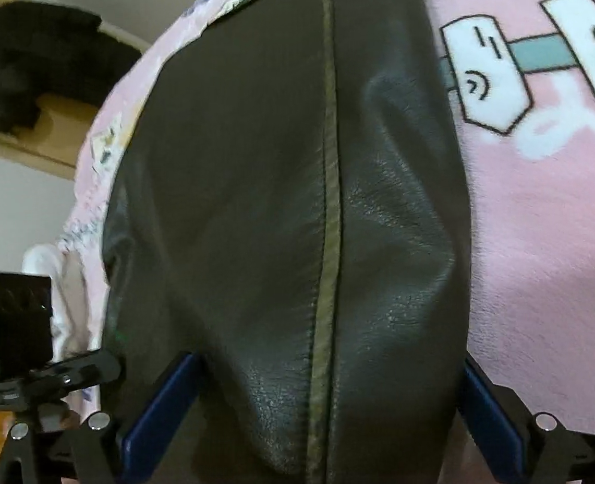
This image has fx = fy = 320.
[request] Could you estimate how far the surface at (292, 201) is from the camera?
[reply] 116 millimeters
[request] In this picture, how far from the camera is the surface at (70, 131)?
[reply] 1406 millimeters
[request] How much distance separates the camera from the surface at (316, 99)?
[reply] 126 millimeters
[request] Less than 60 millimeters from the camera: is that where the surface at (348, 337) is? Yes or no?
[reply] no
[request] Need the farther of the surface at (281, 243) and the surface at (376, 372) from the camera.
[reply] the surface at (281, 243)
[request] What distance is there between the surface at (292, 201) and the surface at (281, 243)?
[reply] 16 millimeters
